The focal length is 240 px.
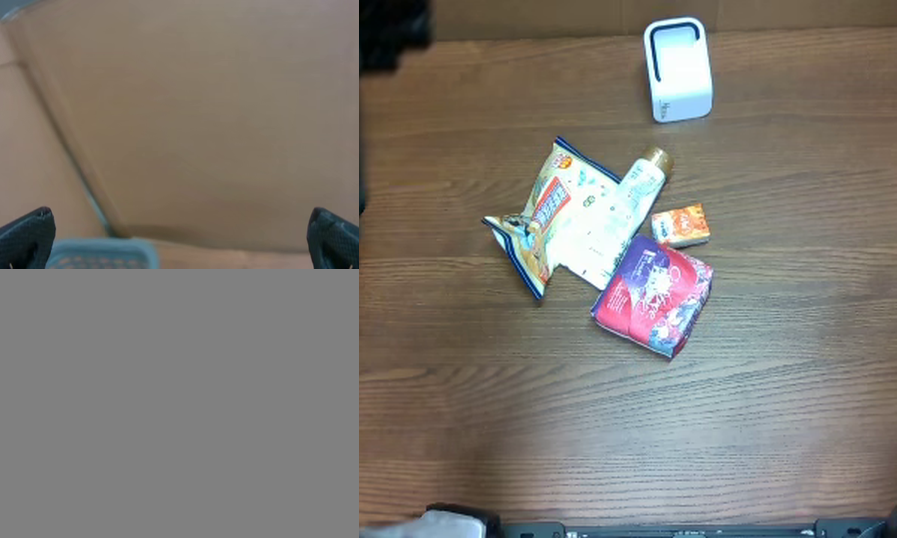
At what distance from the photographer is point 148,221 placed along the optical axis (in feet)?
2.71

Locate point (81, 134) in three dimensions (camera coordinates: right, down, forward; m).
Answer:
(-0.290, -0.001, 0.712)

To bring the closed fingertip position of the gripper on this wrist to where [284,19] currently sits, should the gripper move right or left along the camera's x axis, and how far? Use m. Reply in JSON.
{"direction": "right", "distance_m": 0.180}

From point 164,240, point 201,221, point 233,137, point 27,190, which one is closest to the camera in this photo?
point 233,137

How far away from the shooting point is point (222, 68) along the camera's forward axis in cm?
48.3

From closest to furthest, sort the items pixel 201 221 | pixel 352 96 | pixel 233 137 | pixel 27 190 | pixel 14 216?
pixel 352 96, pixel 233 137, pixel 14 216, pixel 27 190, pixel 201 221

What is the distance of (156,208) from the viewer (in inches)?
30.61

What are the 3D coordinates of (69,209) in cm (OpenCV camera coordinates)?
(-35.9, 24.6, 78.8)

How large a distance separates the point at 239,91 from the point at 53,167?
1.943ft

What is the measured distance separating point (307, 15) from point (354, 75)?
134mm

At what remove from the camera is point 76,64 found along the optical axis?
589 mm

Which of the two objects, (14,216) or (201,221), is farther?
(201,221)

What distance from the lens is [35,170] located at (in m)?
0.67

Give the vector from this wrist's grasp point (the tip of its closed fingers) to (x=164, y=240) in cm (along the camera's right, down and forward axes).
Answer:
(-5.2, 33.8, 75.5)

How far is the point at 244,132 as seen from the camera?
54.1 centimetres

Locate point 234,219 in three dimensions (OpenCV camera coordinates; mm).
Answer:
(156, 242, 691)

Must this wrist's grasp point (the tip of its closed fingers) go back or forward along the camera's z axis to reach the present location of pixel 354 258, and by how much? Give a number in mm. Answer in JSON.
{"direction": "back", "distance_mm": 30}

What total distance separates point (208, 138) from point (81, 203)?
1.785 ft

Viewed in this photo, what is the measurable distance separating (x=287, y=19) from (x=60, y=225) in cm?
45.4

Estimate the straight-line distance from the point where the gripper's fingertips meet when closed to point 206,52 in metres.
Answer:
0.43

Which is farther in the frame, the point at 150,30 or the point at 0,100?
the point at 0,100

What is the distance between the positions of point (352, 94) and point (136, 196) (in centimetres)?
62.8

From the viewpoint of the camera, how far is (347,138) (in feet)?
1.58

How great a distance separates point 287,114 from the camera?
19.28 inches

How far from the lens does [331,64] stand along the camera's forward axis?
1.387 ft

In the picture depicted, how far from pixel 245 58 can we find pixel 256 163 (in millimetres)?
247

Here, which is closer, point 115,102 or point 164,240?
point 115,102
